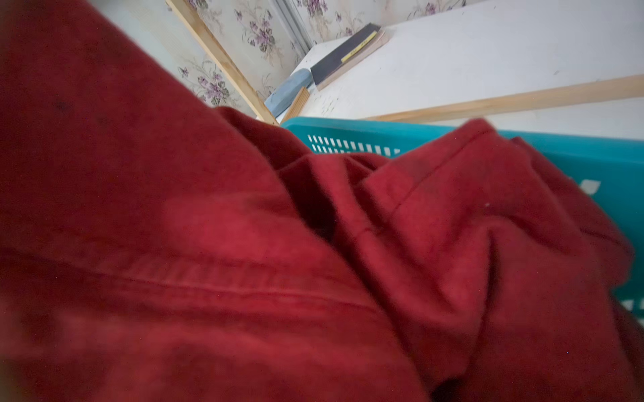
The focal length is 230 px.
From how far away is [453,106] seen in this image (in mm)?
295

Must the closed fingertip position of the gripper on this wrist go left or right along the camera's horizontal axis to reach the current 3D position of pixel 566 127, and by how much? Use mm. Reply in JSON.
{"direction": "right", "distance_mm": 239}

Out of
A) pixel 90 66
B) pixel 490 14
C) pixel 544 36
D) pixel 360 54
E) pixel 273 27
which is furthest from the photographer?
pixel 273 27

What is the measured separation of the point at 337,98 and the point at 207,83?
0.40 m

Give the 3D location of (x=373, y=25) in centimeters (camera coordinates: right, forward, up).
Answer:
(11.7, 54.4, 39.0)

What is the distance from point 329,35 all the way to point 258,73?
9.66 inches

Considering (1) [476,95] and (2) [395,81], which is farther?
(2) [395,81]

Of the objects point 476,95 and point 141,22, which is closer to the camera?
point 476,95

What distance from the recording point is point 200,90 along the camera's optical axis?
0.62 meters

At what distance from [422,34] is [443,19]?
0.136 ft

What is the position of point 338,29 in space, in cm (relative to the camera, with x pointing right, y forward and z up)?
(4.2, 65.3, 45.9)

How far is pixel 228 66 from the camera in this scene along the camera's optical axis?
394 mm

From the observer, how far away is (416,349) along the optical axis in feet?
0.22

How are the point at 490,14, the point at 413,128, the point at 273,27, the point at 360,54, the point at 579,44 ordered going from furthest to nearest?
the point at 273,27 → the point at 360,54 → the point at 490,14 → the point at 579,44 → the point at 413,128

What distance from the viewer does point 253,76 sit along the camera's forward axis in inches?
27.59

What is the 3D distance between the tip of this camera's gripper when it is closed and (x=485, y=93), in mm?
338

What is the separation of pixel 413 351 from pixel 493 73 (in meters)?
0.37

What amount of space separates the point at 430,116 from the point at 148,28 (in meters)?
0.65

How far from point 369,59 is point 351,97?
11.2 centimetres

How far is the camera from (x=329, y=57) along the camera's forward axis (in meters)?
0.59

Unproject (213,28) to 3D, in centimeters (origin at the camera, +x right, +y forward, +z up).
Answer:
(-29.6, 60.3, 42.8)

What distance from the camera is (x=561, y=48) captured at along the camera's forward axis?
0.27 metres

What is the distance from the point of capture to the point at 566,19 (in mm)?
288

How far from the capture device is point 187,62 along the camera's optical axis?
23.09 inches

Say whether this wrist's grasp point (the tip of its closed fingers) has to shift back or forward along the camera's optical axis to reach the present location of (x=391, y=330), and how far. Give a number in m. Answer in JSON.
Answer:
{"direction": "back", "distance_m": 0.031}

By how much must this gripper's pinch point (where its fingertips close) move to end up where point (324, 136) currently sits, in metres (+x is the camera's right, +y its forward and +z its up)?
(-0.001, 0.169, 0.120)

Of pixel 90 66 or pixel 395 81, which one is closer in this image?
pixel 90 66
